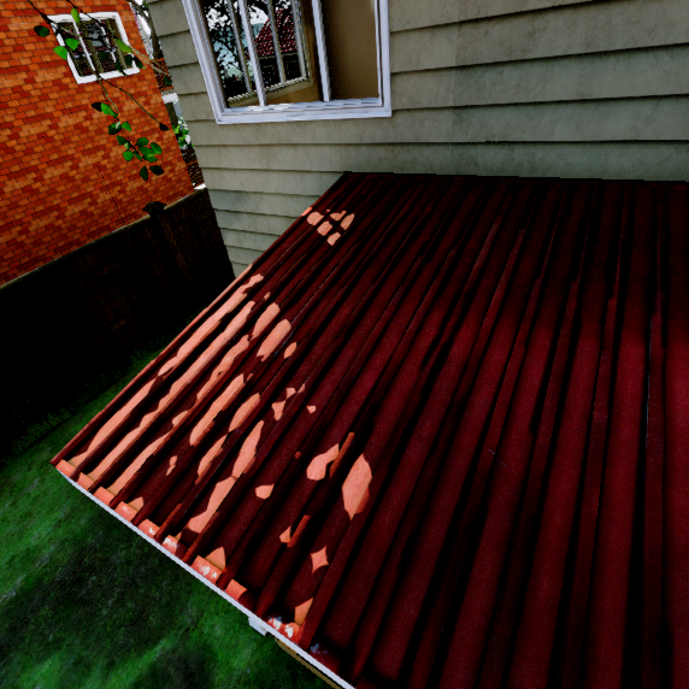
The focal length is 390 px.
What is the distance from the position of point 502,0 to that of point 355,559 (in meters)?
3.27

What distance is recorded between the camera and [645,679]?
1.08m

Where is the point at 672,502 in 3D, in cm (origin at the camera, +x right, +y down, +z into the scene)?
(112, 54, 137)

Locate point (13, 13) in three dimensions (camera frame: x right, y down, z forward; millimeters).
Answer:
(-7605, -7598, 8430)

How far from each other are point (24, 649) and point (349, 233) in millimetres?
5475

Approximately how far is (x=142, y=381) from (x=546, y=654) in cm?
217

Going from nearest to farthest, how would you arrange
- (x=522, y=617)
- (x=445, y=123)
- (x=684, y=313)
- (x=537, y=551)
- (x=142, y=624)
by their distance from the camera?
(x=522, y=617) → (x=537, y=551) → (x=684, y=313) → (x=445, y=123) → (x=142, y=624)

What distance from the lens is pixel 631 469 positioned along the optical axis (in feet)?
4.80

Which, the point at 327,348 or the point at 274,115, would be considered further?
the point at 274,115

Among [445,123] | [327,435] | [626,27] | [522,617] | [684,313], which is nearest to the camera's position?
[522,617]

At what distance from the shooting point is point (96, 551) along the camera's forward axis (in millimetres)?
4789

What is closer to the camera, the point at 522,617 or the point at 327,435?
the point at 522,617

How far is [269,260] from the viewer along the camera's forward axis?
2877 mm

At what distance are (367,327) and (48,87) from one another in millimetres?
12205

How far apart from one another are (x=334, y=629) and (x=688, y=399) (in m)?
1.62

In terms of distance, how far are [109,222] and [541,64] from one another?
12.4 metres

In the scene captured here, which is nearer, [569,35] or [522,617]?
[522,617]

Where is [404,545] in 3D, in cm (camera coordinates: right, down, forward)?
(21, 71, 139)

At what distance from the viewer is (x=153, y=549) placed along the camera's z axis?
473 cm

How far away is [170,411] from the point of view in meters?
2.02

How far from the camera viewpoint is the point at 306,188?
3.99 m

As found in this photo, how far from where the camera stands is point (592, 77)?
2.47 m

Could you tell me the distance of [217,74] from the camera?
3.74m
